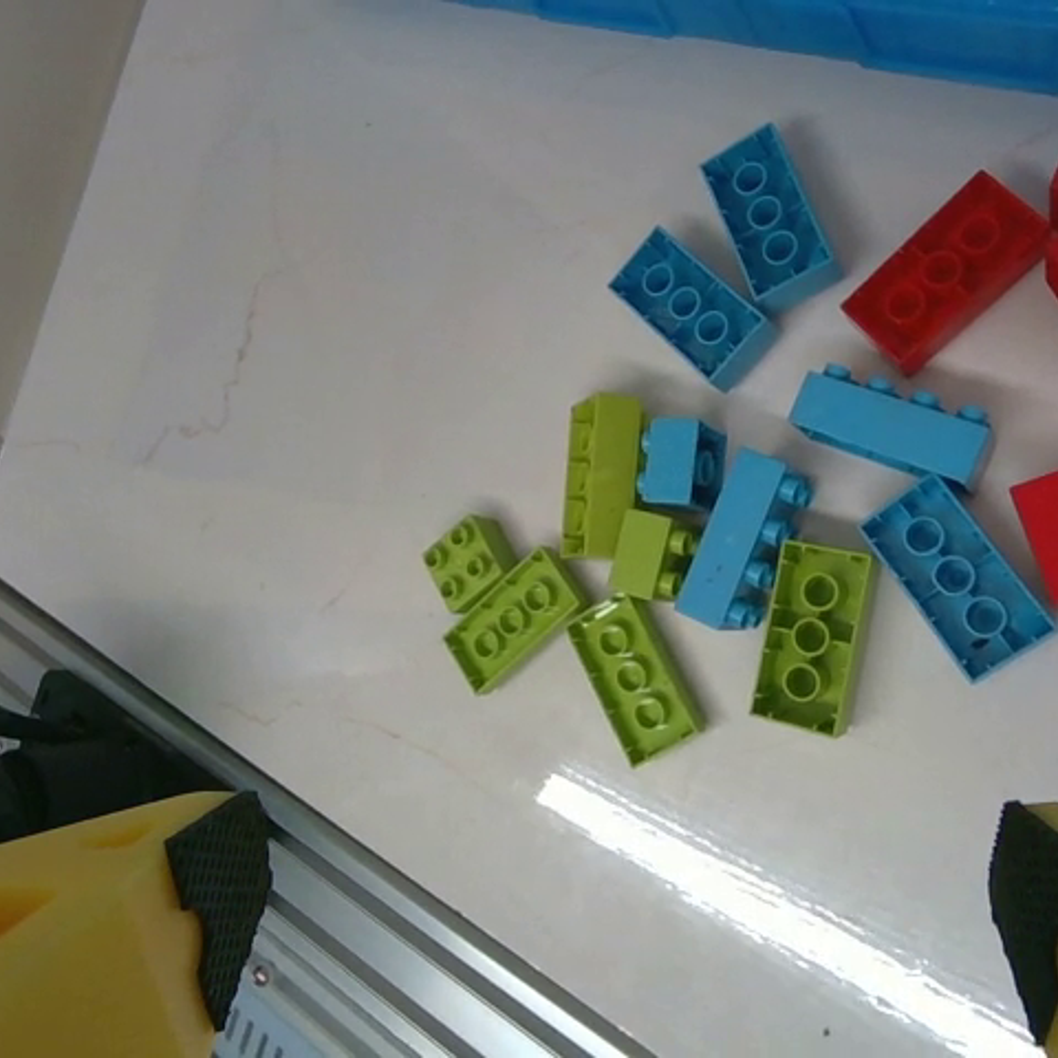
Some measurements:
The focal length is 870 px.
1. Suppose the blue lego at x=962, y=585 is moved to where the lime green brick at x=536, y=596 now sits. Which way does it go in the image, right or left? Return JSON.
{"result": "left"}
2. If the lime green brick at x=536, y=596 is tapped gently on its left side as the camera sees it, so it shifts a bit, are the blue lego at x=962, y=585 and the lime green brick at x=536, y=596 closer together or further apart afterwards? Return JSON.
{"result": "closer together"}
